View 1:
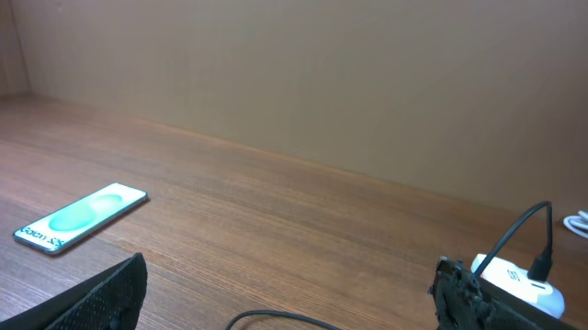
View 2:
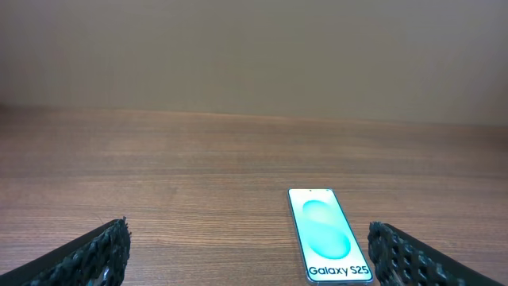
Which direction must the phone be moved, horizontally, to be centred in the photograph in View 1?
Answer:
right
